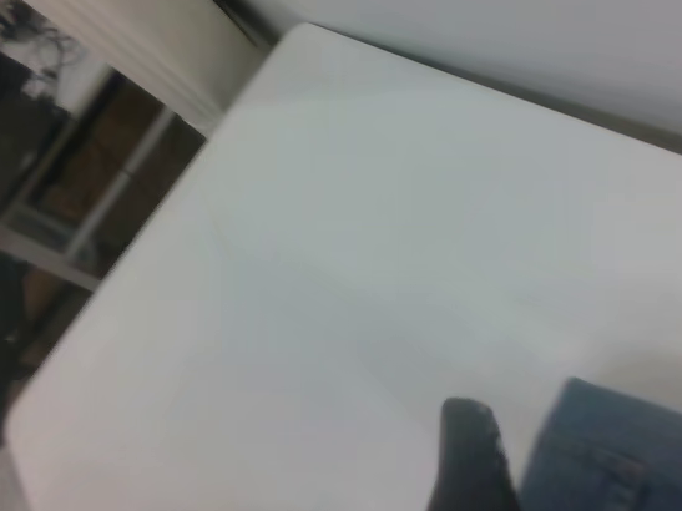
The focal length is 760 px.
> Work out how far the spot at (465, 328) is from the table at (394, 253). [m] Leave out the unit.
0.109
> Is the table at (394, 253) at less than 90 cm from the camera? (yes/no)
Yes
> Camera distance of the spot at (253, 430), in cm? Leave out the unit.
66.0
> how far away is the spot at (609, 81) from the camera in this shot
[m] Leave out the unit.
0.569
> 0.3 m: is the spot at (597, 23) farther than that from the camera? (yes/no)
Yes
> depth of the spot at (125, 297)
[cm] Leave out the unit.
88.3
